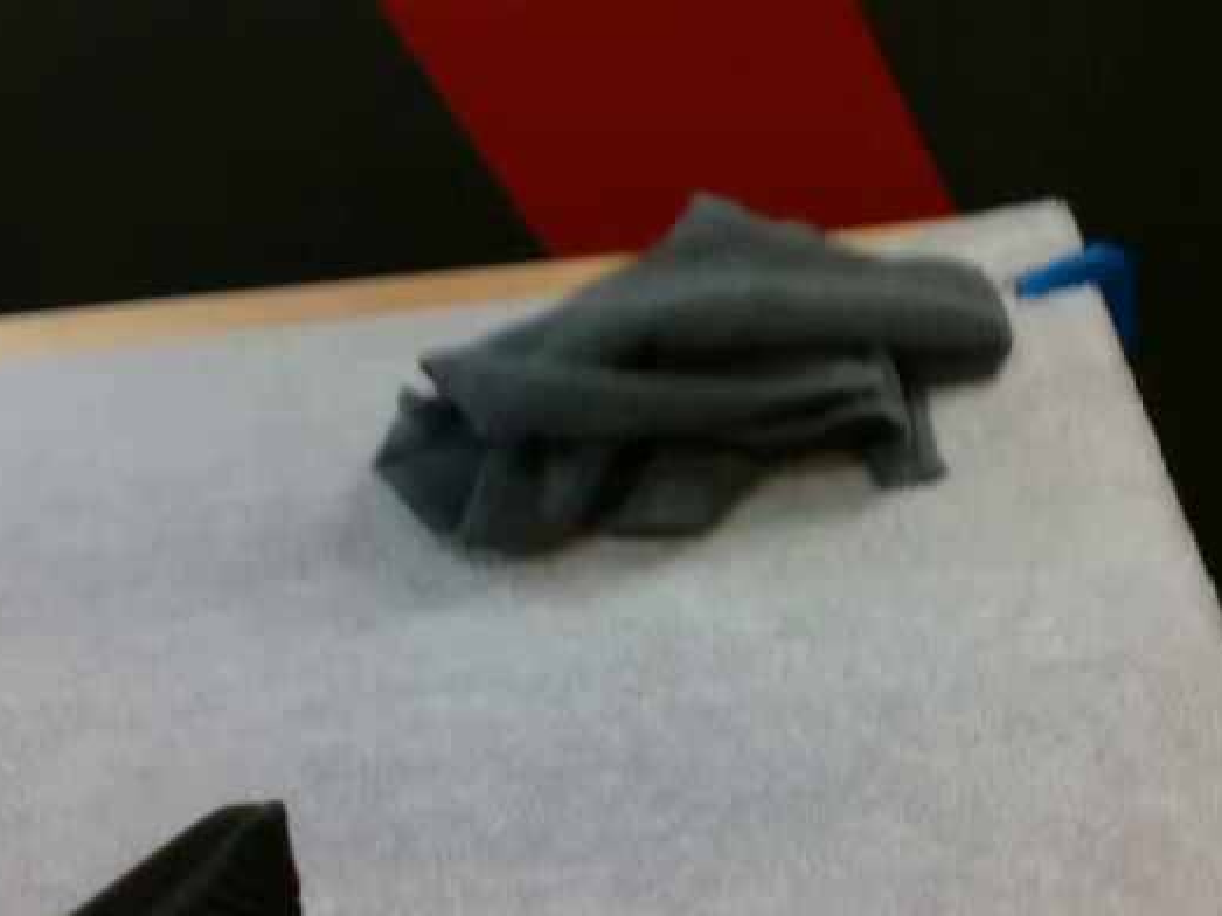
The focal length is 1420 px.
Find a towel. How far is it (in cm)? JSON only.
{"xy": [688, 386], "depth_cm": 54.9}
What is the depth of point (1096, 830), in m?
0.44
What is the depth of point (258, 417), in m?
0.67
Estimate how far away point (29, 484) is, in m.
0.65
